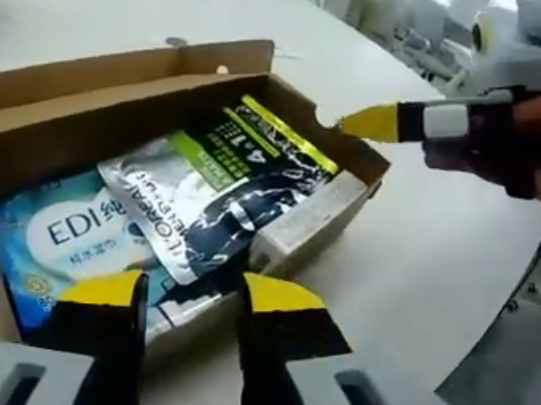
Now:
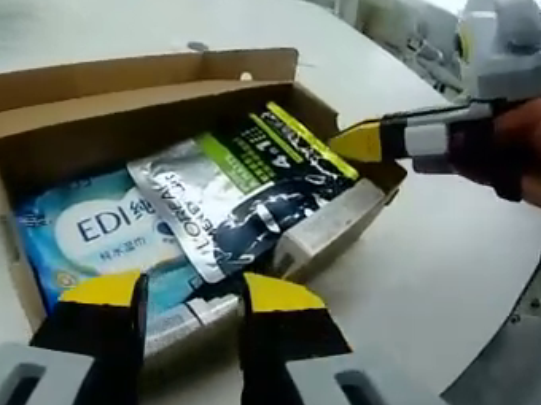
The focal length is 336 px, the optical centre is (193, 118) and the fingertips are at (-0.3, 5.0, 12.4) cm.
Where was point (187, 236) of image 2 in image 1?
[159, 237]
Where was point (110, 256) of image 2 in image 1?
[80, 259]
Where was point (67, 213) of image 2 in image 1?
[38, 216]
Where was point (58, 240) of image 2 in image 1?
[28, 244]
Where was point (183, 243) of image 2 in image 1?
[154, 244]
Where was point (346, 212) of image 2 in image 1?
[325, 206]
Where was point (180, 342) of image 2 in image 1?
[153, 344]
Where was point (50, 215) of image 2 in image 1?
[21, 219]
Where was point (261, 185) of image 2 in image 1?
[235, 181]
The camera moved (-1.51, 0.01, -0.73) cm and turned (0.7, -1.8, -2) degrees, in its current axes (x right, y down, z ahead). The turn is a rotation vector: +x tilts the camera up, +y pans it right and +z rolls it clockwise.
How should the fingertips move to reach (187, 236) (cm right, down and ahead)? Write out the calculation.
In image 1: (159, 237)
Lens distortion: too large to triangulate
Estimated depth ≈ 21.9 cm
Right of the camera ≈ -0.4 cm
Down from the camera ≈ 8.1 cm
Offset = (right, down, depth) - fingertips = (-0.4, 8.1, 21.9) - (-0.3, 5.0, 12.4) = (-0.1, 3.1, 9.5) cm
Would closing now pinch that exact spot? no
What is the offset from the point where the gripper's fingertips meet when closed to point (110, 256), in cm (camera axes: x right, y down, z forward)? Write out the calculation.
In image 1: (80, 259)
Lens distortion: too large to triangulate
Estimated depth ≈ 20.2 cm
Right of the camera ≈ -5.4 cm
Down from the camera ≈ 9.0 cm
Offset = (right, down, depth) - fingertips = (-5.4, 9.0, 20.2) - (-0.3, 5.0, 12.4) = (-5.1, 4.0, 7.8) cm
Would closing now pinch that exact spot? no
